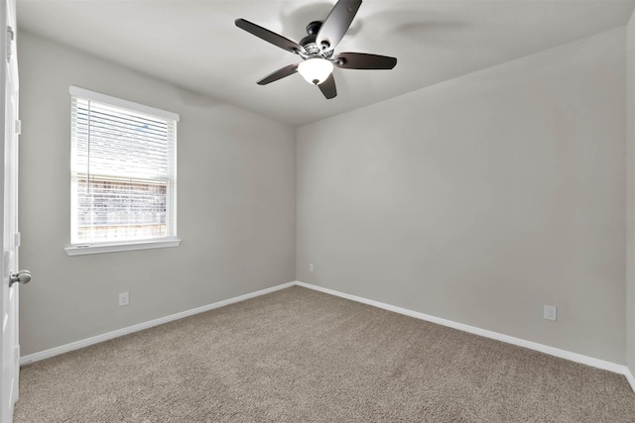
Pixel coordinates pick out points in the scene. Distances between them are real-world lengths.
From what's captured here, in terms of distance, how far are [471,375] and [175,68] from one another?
3676 millimetres

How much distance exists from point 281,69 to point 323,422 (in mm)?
2422

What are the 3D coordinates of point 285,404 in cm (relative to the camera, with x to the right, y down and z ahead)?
(-20, 123, 183)

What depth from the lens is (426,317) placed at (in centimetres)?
321

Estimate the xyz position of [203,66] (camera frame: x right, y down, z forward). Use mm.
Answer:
(-1083, -1380, 2762)

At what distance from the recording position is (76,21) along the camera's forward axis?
213 cm

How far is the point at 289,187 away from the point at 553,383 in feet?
11.9

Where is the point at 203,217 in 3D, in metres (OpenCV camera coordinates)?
(-1.35, 0.07, 3.43)

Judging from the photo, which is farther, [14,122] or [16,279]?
[14,122]

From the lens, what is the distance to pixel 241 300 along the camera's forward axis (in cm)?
380

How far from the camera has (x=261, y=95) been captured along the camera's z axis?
342 centimetres

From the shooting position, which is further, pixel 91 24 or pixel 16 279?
pixel 91 24

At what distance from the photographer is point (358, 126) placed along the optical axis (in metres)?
3.86

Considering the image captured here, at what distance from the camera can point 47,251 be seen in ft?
7.75

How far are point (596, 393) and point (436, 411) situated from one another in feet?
3.84

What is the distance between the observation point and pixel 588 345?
232 cm

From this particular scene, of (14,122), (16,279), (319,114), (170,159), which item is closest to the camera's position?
(16,279)

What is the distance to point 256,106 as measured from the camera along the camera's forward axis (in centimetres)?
377

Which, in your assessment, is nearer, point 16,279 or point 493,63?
point 16,279

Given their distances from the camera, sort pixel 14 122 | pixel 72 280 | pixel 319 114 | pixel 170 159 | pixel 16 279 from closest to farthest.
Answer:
1. pixel 16 279
2. pixel 14 122
3. pixel 72 280
4. pixel 170 159
5. pixel 319 114

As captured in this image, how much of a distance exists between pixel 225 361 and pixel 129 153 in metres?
2.17

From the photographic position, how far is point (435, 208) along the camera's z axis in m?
3.17

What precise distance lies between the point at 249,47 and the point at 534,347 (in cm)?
357
